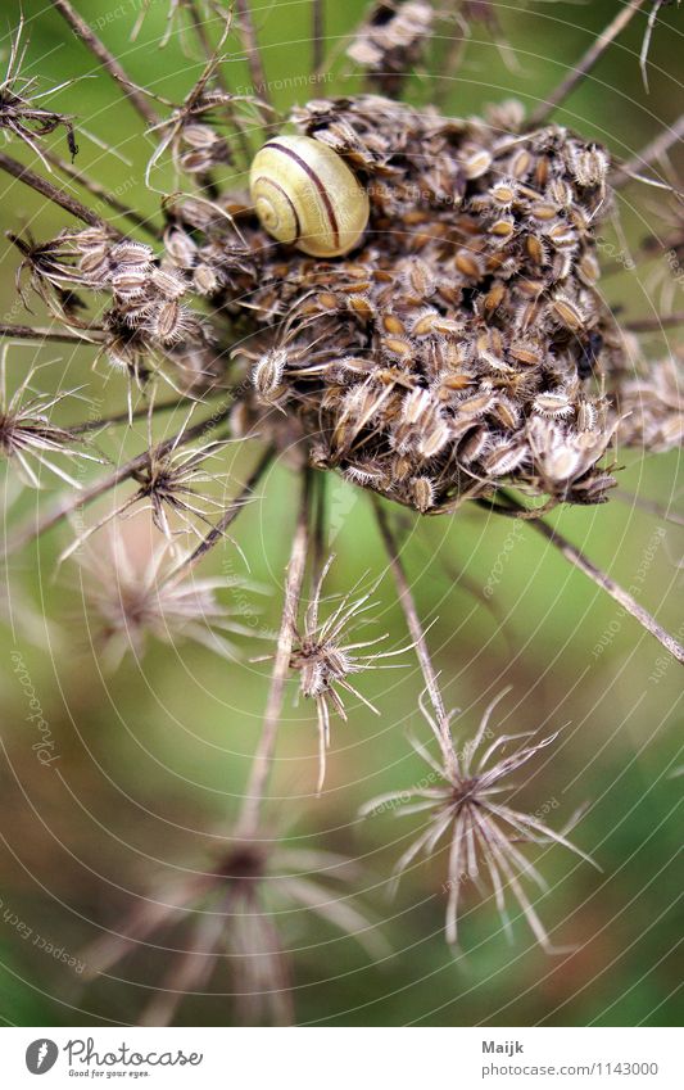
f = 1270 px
Please, the length of the dried plant stem at (279, 668)?
[a] 29 millimetres
[b] 49 millimetres
[b]
For a two-finger grasp, how wide is the striped snail shell at (308, 197)? In millimeters, please.
17 millimetres
Depth estimate for the star-shaped dried bract at (238, 925), please.
[a] 104 millimetres
[b] 204 millimetres
[b]
Before I go further, how long is the dried seed cluster at (397, 311)?
[a] 134 millimetres
[b] 77 millimetres
[c] 44 millimetres
[d] 235 millimetres
[b]
How wide does the dried plant stem at (279, 668) measure? In millimeters, please.
2 millimetres
